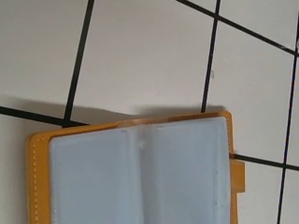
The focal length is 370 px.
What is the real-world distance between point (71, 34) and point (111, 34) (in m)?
0.026

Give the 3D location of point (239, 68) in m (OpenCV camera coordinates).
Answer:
(0.071, -0.034, 0.289)

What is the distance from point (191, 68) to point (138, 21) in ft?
0.169

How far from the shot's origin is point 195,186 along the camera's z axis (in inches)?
9.46

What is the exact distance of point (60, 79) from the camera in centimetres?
20.7

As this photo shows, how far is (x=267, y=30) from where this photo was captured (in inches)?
12.12

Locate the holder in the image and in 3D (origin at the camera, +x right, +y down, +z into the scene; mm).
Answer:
(129, 211), at (-12, 59, 222)

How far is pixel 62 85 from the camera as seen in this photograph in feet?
0.683

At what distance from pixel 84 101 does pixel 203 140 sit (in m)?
0.082

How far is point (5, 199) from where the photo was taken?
0.191 m

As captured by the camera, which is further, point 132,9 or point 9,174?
point 132,9

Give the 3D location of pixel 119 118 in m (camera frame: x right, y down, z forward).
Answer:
(-0.019, 0.004, 0.229)

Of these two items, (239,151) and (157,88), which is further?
(239,151)

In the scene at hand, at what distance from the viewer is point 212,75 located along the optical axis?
27.2 cm

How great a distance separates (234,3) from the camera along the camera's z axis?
0.286m

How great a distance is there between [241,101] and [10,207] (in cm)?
18.3

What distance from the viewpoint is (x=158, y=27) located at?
24.5 centimetres

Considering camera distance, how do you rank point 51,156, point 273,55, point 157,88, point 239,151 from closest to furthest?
point 51,156, point 157,88, point 239,151, point 273,55
